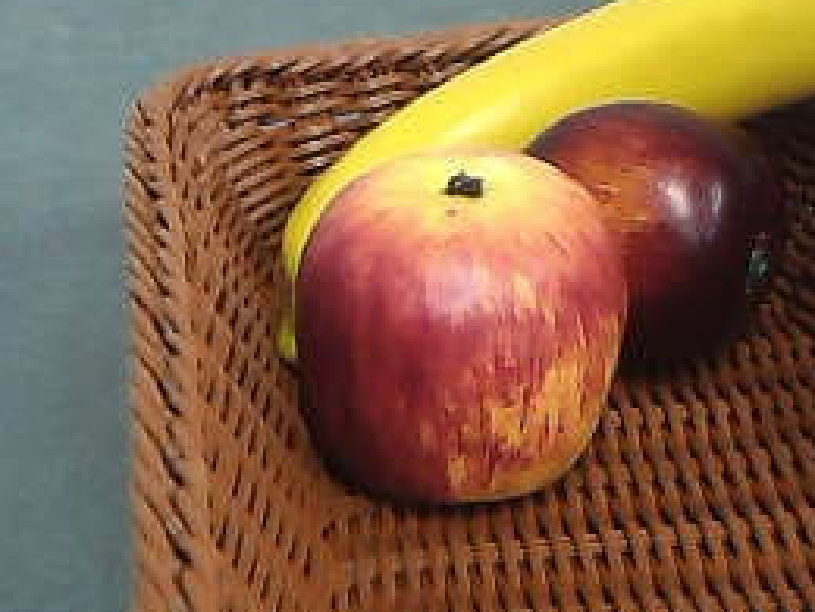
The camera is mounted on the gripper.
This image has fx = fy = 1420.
The red apple at column 459, row 280 is how far from the camera in inches? Roughly is fine. Leave out the unit.
11
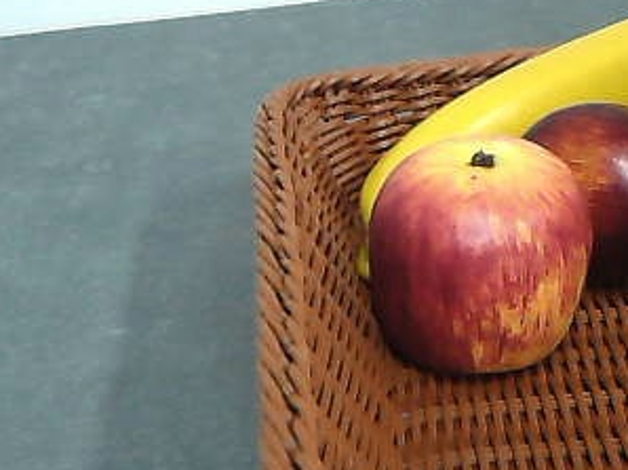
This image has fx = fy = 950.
The red apple at column 479, row 224 is how far from the camera in inches? Roughly is fine. Leave out the unit.
11
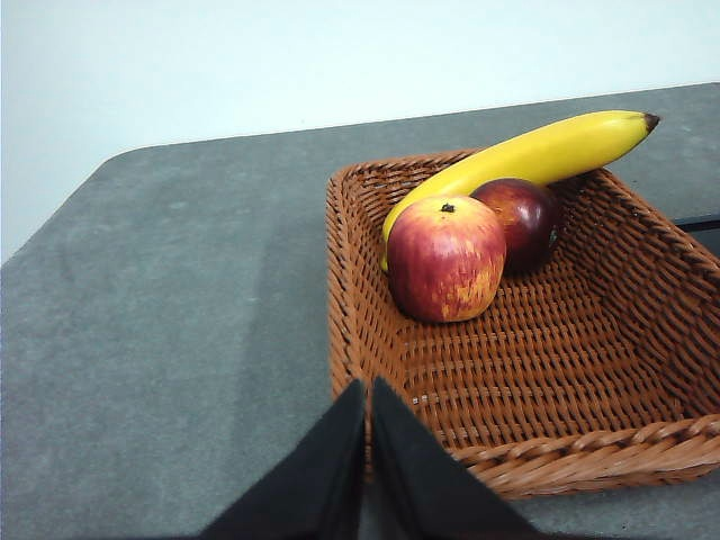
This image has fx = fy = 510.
The wicker basket at column 581, row 385 is how far from the camera in inches? Roughly is fine. Leave out the unit.
10
